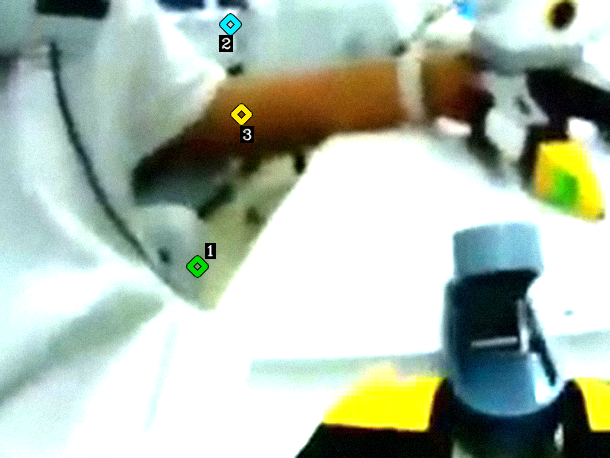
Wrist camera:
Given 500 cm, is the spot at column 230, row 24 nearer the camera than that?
Yes
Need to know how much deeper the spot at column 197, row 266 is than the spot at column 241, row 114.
8.6 cm
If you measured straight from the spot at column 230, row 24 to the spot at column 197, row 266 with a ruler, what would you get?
225.7 cm
